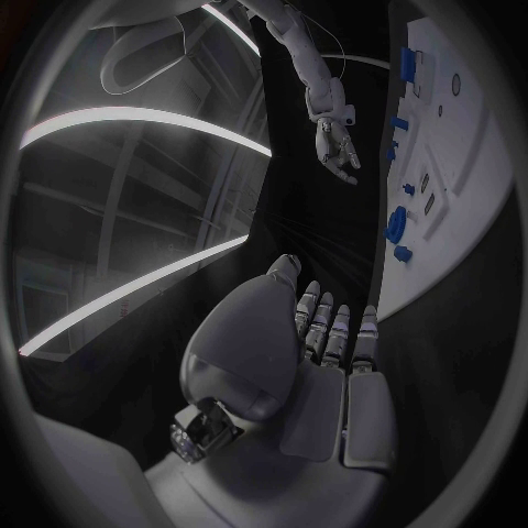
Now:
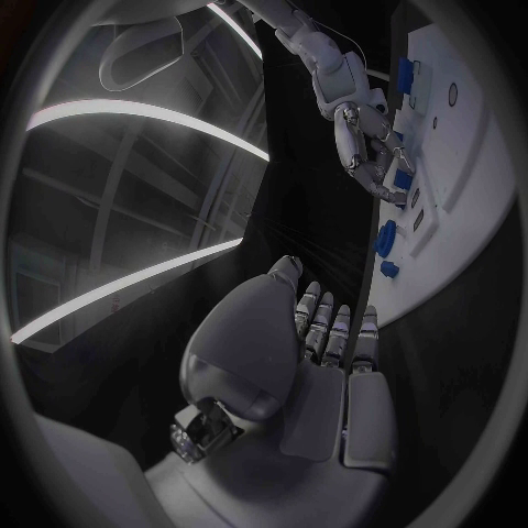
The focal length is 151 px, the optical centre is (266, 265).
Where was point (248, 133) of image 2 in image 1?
[248, 130]
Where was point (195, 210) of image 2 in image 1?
[199, 210]
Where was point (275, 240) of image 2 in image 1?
[281, 235]
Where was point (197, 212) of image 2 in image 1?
[201, 212]
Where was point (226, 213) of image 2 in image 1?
[230, 212]
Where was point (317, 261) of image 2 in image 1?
[324, 253]
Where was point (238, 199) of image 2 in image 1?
[241, 197]
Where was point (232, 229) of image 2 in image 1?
[237, 227]
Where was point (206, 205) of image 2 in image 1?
[210, 204]
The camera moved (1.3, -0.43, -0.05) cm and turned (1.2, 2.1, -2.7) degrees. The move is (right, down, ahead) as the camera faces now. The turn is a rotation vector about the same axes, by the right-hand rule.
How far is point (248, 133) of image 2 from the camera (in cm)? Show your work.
In image 1: (248, 130)
Lens distortion: too large to triangulate
Estimated depth ≈ 253.6 cm
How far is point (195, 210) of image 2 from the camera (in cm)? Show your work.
In image 1: (199, 210)
Lens distortion: too large to triangulate
Estimated depth ≈ 223.2 cm
